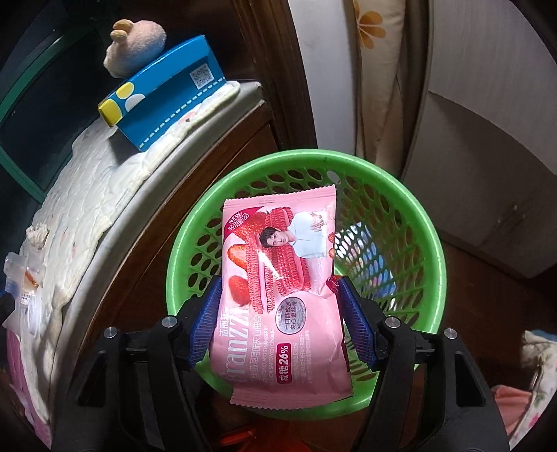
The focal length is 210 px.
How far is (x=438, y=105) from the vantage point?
285mm

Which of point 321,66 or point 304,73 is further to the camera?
point 321,66

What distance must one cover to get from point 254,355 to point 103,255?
19.8cm

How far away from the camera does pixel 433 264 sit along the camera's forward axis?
0.163 meters

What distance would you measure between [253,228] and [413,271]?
7.07 inches

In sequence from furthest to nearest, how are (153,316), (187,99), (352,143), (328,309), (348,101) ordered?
1. (352,143)
2. (348,101)
3. (153,316)
4. (187,99)
5. (328,309)

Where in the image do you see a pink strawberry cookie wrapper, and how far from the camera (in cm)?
(281, 288), 10.9 cm

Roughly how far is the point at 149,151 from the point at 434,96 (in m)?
0.487

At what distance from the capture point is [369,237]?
0.283 metres

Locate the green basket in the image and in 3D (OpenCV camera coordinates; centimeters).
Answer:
[431,243], at (14.7, 1.9, 17.0)

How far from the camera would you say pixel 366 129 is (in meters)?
0.602

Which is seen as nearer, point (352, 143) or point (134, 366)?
point (134, 366)

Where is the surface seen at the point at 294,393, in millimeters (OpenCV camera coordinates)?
(7, 78, 76)

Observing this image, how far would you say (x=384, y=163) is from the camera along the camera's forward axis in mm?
697

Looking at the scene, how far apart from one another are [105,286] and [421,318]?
0.339m

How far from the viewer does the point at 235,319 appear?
0.323ft

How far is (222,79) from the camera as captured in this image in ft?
0.786

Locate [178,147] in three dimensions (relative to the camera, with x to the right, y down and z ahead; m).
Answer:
(-0.115, -0.087, 0.211)

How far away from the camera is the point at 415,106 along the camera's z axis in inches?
20.09
